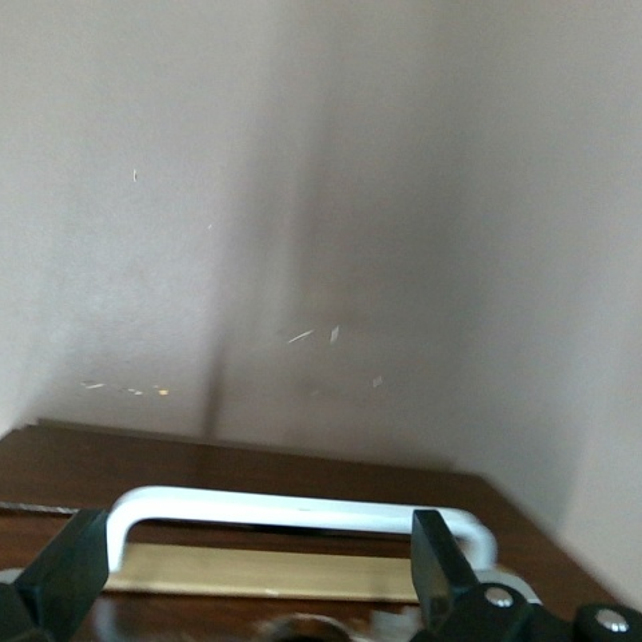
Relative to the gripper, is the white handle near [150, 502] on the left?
Yes
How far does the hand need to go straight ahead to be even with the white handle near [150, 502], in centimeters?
4 centimeters
